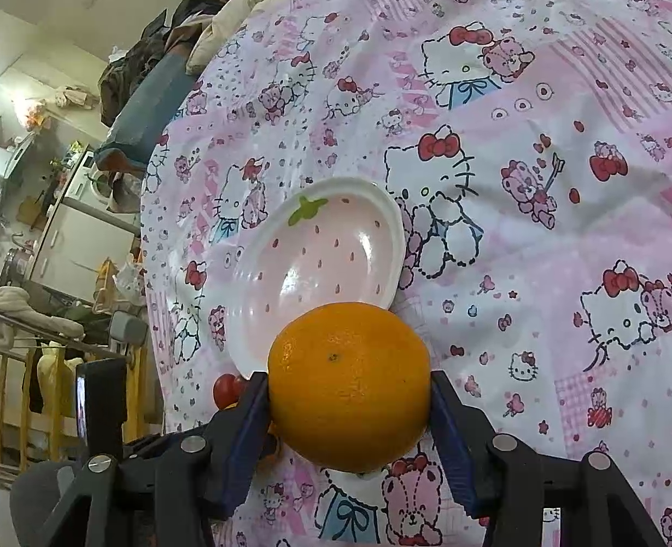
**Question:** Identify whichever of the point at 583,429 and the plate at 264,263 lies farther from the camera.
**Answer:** The plate at 264,263

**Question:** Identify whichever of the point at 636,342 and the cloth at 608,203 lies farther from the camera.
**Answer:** The cloth at 608,203

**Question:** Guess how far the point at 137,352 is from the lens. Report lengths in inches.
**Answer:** About 54.4 inches

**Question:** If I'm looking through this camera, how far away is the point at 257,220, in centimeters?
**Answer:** About 38.9 centimeters

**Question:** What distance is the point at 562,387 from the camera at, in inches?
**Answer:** About 5.7 inches

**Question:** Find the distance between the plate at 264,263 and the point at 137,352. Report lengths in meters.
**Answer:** About 1.401 meters

